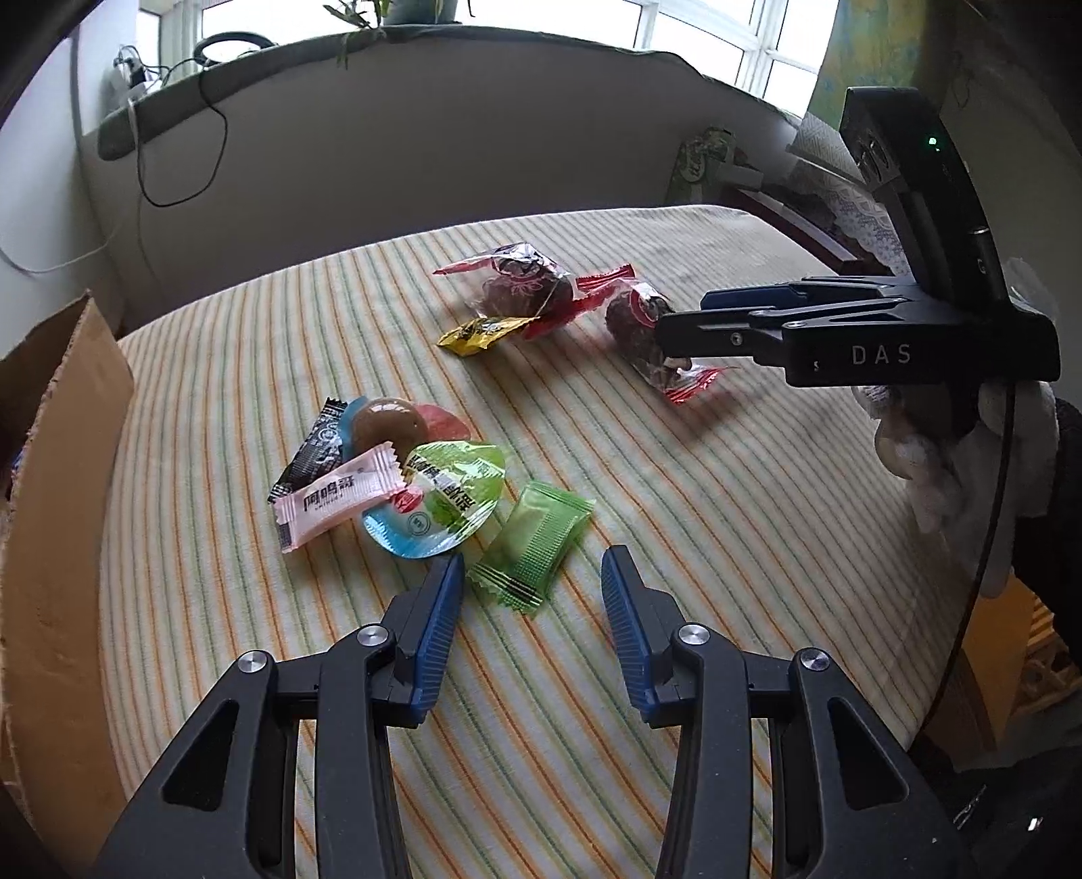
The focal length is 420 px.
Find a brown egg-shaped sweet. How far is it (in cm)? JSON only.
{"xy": [389, 419], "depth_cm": 14.1}
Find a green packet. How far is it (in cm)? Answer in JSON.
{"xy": [520, 562], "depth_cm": 12.8}
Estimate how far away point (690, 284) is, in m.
0.257
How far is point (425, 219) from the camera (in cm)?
59.6
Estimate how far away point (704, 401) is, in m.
0.188
